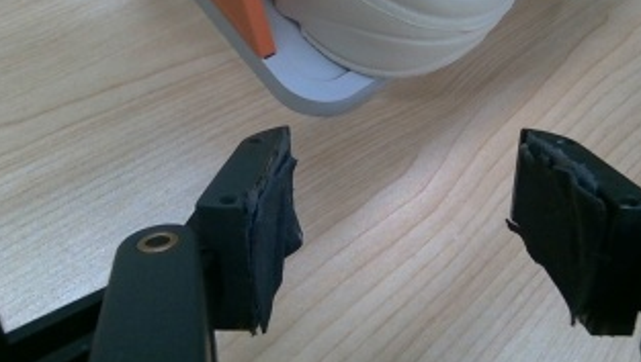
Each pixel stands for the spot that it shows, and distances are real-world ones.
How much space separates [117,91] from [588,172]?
6.12 inches

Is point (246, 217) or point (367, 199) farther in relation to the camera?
point (367, 199)

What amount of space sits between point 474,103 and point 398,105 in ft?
0.122

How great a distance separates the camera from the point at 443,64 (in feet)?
0.540

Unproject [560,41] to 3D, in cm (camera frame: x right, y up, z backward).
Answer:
(12.6, 7.3, -21.9)

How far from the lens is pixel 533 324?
0.543 feet

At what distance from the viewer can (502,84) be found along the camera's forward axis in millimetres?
202

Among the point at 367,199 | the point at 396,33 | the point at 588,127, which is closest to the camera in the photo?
the point at 396,33

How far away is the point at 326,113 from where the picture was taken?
176mm

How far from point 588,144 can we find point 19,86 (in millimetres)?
235

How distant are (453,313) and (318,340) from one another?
5.0 centimetres

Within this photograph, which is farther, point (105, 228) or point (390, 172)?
point (390, 172)

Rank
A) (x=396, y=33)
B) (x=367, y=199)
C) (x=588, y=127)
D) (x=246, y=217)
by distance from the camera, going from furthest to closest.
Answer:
(x=588, y=127) → (x=367, y=199) → (x=396, y=33) → (x=246, y=217)

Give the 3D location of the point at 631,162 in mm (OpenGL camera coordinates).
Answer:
(150, 9, -201)

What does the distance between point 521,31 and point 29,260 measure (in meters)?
0.227

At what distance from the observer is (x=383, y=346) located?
0.503ft

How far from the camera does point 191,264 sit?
6.6 centimetres

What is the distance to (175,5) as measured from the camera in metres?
0.184

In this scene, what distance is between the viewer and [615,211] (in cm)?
6.7

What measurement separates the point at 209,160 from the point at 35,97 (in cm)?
6.3

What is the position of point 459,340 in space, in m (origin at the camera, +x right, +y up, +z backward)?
(0.050, -0.057, -0.158)

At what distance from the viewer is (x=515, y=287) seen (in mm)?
169

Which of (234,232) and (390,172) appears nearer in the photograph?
(234,232)
